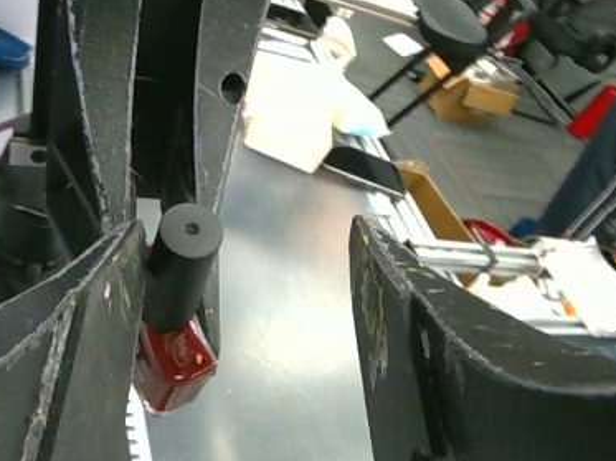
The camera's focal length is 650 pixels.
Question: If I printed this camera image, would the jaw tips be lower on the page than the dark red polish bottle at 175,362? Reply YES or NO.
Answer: NO

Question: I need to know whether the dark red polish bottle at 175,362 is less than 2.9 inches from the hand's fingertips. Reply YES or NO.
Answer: YES

